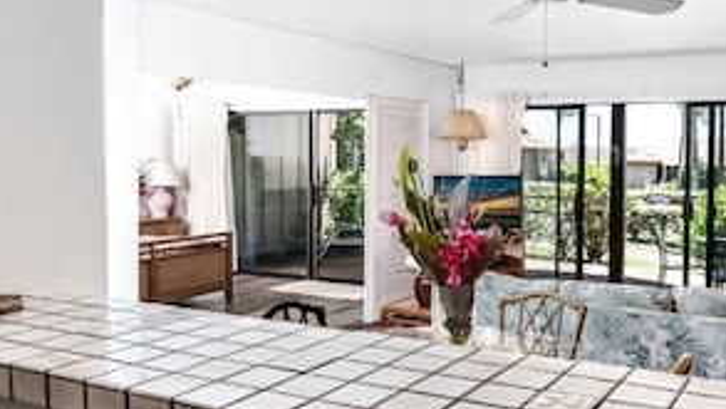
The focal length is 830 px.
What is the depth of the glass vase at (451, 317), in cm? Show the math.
Opposite edges: (454, 285), (453, 344)
Physical span: about 21.2 cm
Span in the image = sqrt((454 - 453)^2 + (344 - 285)^2) = 59 px
Depth = focal length * physical span / span in the image = 830 * 21.2 / 59 = 298.2 cm
